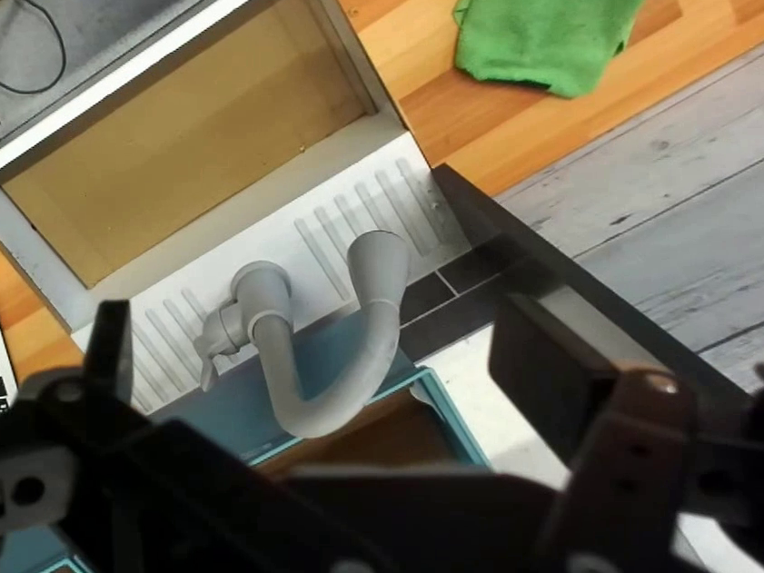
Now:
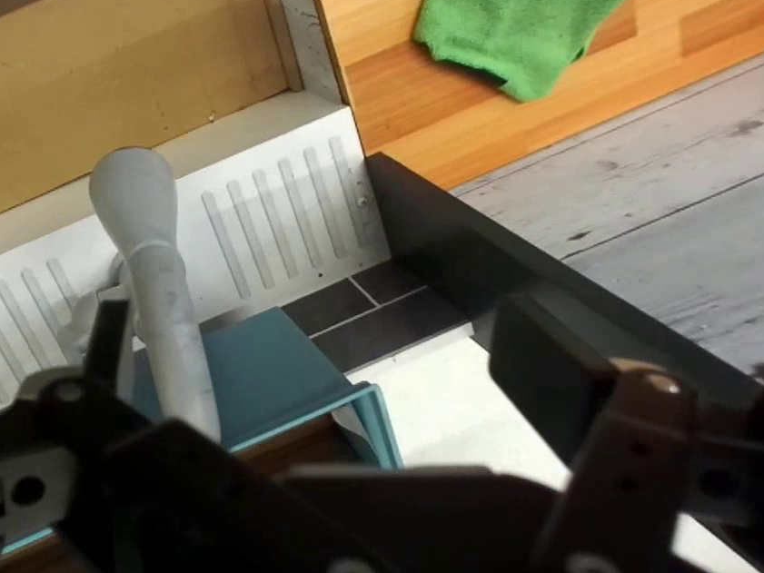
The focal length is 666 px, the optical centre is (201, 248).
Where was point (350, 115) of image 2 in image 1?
[411, 138]
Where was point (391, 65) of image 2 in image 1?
[441, 91]
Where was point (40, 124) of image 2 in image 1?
[164, 179]
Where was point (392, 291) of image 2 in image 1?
[470, 280]
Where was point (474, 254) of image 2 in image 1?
[515, 252]
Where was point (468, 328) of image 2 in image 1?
hidden
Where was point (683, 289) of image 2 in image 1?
[697, 263]
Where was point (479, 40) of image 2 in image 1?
[515, 58]
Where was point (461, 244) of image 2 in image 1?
[505, 243]
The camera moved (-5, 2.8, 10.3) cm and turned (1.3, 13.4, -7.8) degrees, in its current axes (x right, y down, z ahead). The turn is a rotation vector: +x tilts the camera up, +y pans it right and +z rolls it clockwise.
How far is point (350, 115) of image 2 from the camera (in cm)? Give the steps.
Same point in image 1: (411, 138)
Lens distortion: small
Corrected for the turn = (411, 138) rotated by (-1.3, -13.4, 7.8) degrees = (260, 176)
Shift in x = 260 - 350 = -90 px
Pixels from centre = 260 - 201 = 59 px
Depth = (focal length · move right - pixels from centre · move ahead) / shift = (666 · (-5) - 59 · 10.3) / (-90) = (-3330 - 607.7) / (-90) = -3937.7 / (-90) = 43.8 cm
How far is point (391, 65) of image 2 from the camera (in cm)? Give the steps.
Same point in image 1: (441, 91)
Lens distortion: small
Corrected for the turn = (441, 91) rotated by (-1.3, -13.4, 7.8) degrees = (292, 137)
Shift in x = 292 - 391 = -99 px
Pixels from centre = 292 - 201 = 91 px
Depth = (focal length · move right - pixels from centre · move ahead) / shift = (666 · (-5) - 91 · 10.3) / (-99) = (-3330 - 937.3) / (-99) = -4267.3 / (-99) = 43.1 cm
